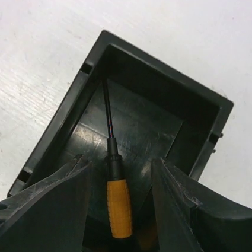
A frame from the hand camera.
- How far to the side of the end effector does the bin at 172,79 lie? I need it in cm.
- Roughly 4.0 cm right for the bin at 172,79.
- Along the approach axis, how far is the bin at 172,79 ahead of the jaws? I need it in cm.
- It's 7.9 cm.
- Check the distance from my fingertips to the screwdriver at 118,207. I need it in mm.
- roughly 102 mm
